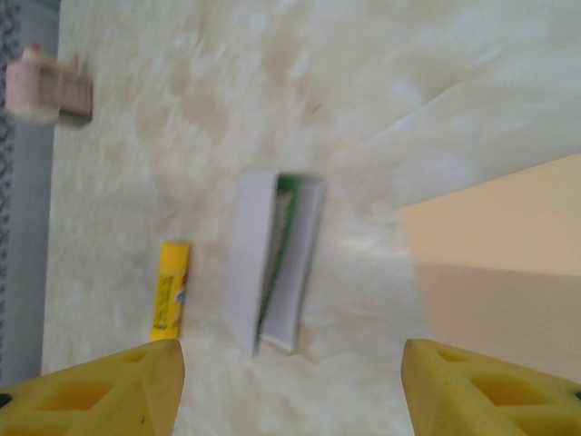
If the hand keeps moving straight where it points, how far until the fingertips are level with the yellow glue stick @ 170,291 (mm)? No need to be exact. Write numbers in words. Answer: Two hundred millimetres
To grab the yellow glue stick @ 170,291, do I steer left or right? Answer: Left
